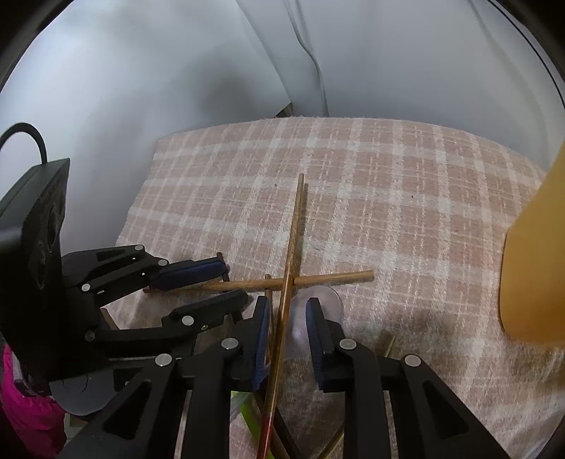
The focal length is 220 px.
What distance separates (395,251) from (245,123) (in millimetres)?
205

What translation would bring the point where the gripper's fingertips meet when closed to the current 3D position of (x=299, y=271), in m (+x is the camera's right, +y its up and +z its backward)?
(0.009, 0.018, -0.017)

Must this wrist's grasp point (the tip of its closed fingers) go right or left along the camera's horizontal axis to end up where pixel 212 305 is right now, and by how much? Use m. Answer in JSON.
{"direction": "left", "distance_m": 0.040}

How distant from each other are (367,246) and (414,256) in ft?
0.104

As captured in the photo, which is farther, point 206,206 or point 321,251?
point 206,206

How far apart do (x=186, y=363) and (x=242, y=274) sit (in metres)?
0.104

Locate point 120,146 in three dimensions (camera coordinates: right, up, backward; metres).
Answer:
(-0.236, 0.140, -0.223)

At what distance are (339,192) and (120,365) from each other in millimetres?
169

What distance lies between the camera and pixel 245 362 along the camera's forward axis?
6.7 cm

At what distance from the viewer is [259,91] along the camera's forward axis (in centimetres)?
32.8

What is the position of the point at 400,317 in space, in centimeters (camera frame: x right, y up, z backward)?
(6.9, -4.4, -11.2)

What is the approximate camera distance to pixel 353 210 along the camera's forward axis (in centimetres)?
14.3

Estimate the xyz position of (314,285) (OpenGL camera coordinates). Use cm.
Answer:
(1.9, -2.6, -13.9)

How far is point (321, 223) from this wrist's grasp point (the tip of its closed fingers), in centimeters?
6.0

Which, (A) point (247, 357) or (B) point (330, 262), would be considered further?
(B) point (330, 262)

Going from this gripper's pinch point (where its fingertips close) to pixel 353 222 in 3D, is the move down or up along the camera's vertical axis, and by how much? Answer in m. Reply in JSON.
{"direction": "up", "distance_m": 0.051}

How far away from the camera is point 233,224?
18.1 cm

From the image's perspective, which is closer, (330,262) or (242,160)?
(330,262)

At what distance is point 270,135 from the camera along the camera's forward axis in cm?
19.6

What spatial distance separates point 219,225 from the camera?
187 mm

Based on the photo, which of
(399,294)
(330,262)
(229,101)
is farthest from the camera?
(229,101)

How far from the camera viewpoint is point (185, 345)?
0.087 meters

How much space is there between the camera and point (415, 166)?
132 mm

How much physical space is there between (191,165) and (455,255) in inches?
10.75

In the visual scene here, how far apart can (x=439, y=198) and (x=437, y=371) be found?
0.112 metres

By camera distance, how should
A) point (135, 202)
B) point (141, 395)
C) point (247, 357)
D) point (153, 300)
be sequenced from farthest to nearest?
1. point (135, 202)
2. point (153, 300)
3. point (247, 357)
4. point (141, 395)

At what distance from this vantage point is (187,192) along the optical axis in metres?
0.220
